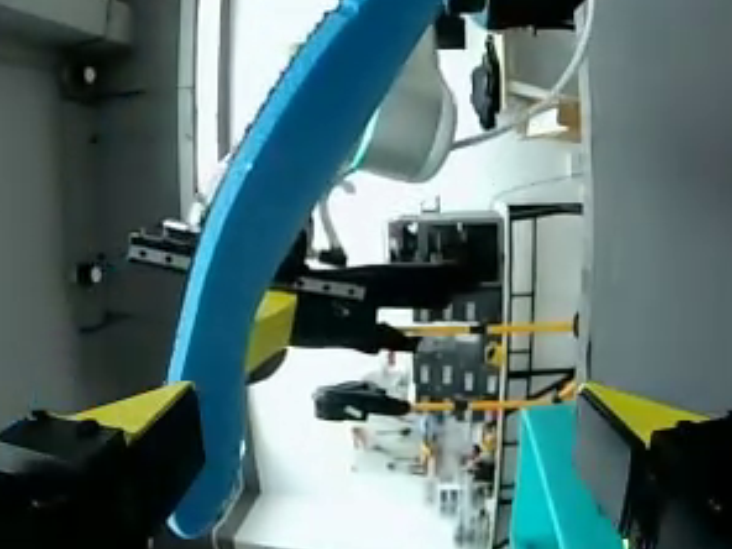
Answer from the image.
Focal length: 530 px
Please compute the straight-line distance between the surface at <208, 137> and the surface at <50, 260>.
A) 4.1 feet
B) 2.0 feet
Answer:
A)
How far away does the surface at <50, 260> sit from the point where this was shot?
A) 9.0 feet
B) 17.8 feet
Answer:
A)
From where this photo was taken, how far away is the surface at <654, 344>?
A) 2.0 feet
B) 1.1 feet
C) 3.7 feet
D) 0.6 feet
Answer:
A)
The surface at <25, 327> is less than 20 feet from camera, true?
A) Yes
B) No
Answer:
A)
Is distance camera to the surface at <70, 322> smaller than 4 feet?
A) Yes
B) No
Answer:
B)
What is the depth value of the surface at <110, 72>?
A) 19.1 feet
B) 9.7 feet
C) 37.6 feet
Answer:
B)
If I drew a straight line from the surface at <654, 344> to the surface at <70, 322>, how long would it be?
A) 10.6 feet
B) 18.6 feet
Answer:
A)
